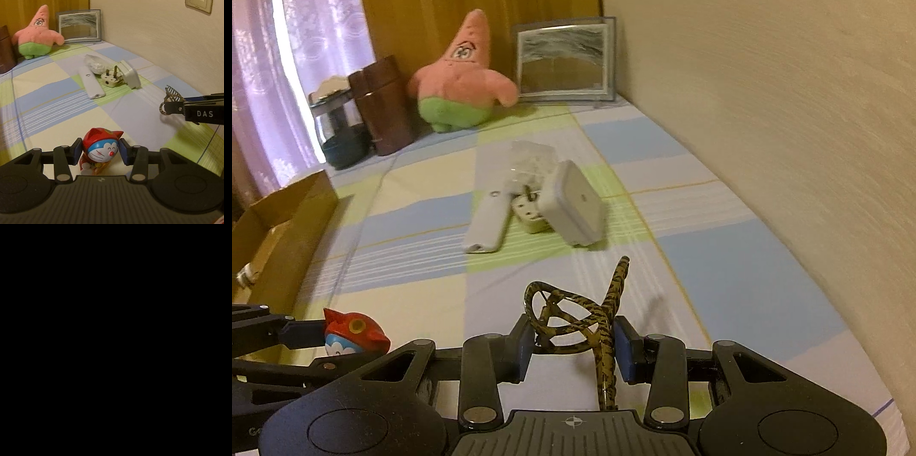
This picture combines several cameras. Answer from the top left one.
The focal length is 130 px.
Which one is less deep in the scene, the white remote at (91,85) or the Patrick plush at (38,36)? the white remote
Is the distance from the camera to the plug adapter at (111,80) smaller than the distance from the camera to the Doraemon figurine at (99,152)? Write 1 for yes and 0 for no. 0
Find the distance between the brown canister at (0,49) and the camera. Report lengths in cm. 31 cm
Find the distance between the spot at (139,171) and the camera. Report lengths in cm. 7 cm
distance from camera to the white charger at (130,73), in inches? 11 in
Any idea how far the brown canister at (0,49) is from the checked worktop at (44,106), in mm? 357 mm
